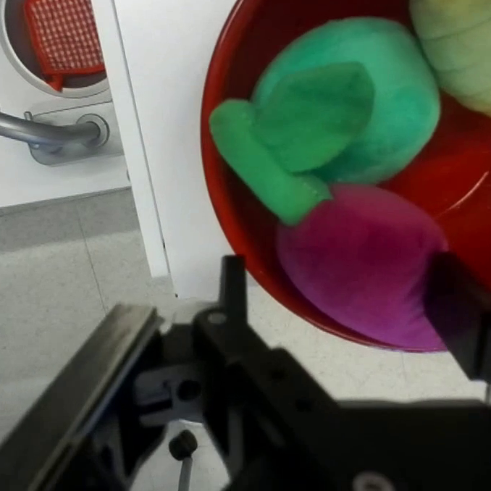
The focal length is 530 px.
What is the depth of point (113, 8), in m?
0.225
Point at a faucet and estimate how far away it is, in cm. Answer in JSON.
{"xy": [30, 129], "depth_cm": 46.0}
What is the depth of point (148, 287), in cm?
112.4
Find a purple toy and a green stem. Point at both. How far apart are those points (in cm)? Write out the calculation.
Purple toy: pixel (364, 256), depth ≈ 16.3 cm
Green stem: pixel (268, 162), depth ≈ 16.6 cm
Gap across the image ≈ 4.2 cm
Depth gap = 16.6 − 16.3 = 0.3 cm
Straight-line distance = √(gap across the image² + depth gap²) = √(4.2² + 0.3²) = 4.2 cm
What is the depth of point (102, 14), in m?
0.224
